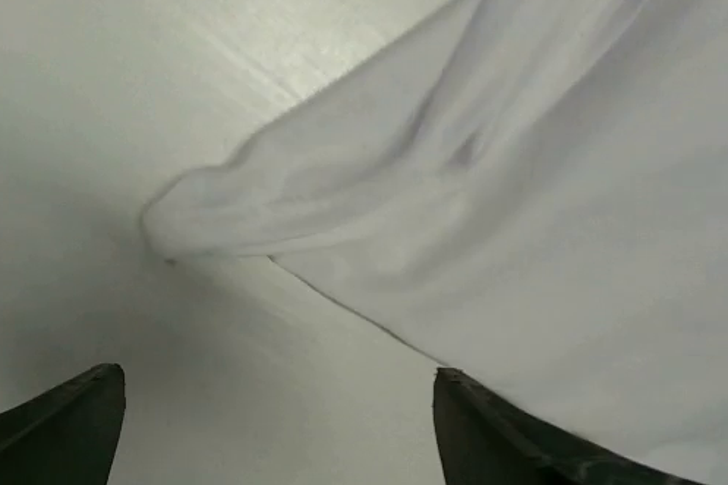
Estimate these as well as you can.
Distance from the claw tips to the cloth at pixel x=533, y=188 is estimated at 18.6 centimeters.
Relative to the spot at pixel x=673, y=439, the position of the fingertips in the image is higher.
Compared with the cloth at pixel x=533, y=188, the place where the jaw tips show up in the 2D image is lower.
